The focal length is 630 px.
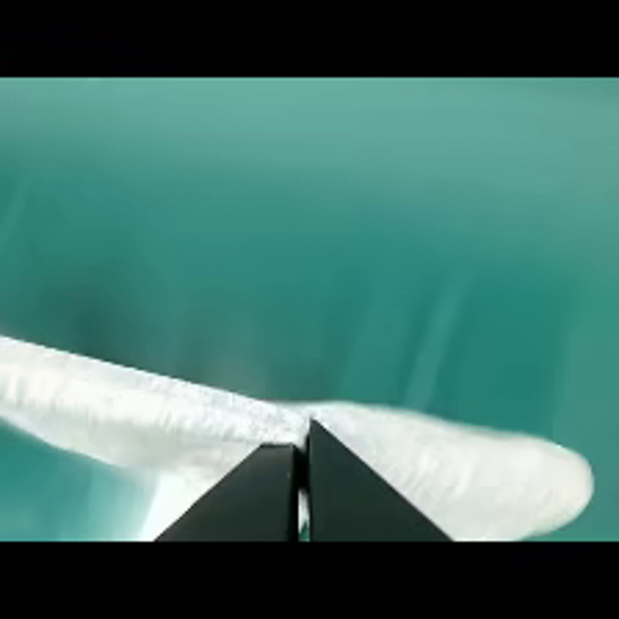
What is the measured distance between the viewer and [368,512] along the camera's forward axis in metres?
0.12

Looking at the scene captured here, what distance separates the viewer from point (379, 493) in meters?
0.12

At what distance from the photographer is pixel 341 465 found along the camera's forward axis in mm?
138

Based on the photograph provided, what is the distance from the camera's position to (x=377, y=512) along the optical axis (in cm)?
11.5
